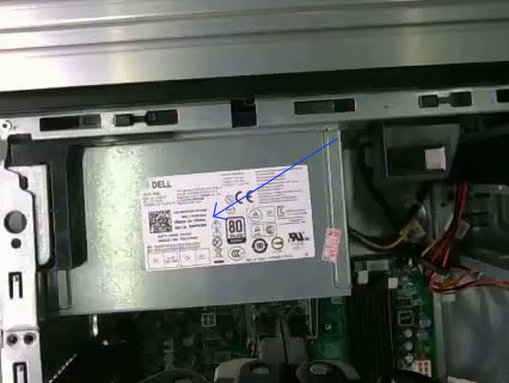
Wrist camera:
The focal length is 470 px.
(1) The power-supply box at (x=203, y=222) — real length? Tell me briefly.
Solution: Maybe 11.7 cm.
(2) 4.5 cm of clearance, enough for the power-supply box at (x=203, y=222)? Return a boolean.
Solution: false
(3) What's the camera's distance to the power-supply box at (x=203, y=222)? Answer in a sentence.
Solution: The camera is 21.4 cm from the power-supply box at (x=203, y=222).
